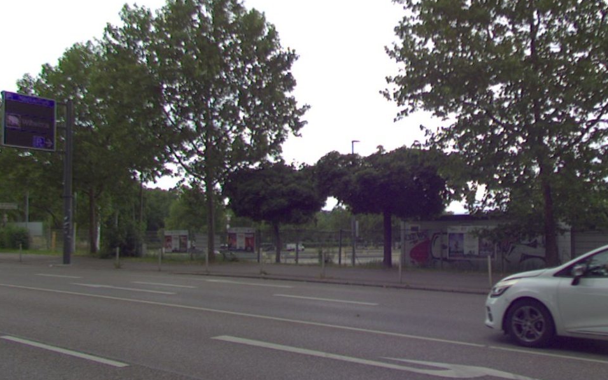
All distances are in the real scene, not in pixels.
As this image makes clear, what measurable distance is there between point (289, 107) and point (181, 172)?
648 centimetres

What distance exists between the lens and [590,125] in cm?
2085

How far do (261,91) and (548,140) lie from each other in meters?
16.0

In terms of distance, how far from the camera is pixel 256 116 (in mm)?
29679

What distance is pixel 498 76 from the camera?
17.6 m

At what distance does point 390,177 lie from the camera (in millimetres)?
21944

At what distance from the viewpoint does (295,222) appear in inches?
1167

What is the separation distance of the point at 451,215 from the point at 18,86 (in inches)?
996

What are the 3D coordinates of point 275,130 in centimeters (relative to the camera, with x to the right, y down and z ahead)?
(-125, -272, 3017)

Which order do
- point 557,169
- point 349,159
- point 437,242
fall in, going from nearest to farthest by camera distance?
point 557,169 < point 349,159 < point 437,242

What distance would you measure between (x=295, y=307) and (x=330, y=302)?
1205mm

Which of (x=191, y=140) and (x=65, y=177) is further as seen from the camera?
(x=65, y=177)

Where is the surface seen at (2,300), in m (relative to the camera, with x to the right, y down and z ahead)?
(-5.76, 2.09, 12.95)

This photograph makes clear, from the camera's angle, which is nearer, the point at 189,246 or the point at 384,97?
the point at 384,97

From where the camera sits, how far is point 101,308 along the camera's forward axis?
38.2 ft

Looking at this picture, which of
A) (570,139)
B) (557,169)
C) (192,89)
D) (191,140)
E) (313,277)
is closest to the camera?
(557,169)

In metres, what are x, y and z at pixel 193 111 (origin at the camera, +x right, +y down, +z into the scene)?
(-5.04, -3.55, 30.38)

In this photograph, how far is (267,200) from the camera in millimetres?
28082

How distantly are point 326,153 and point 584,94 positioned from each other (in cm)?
1033

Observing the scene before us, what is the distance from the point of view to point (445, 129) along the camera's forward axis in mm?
19366

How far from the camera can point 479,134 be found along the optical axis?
61.6 ft

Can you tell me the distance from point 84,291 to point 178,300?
320 centimetres
